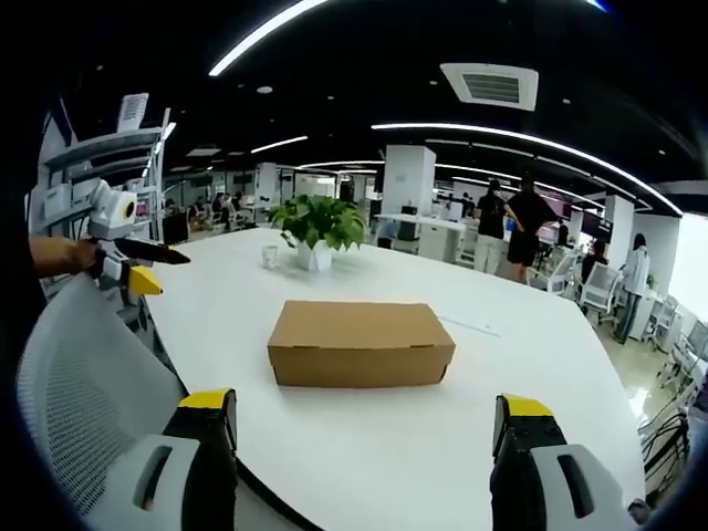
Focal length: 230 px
Q: am i right that the point at column 341, row 277 is further from camera than the point at column 237, row 251
A: no
Q: Distance from the point at column 374, row 260 to the point at column 424, row 168?
A: 4923 mm
Q: Is it the point at column 425, row 250 or the point at column 374, row 260 that's farther from the camera?
A: the point at column 425, row 250
Q: Guess how far the point at column 312, row 214 is from the lens.
A: 786 mm
Q: The point at column 353, row 341 is how far from the point at column 237, row 251?
A: 1086 mm
Q: Does the point at column 353, row 341 lie farther from the camera than the point at column 424, row 168?
A: no
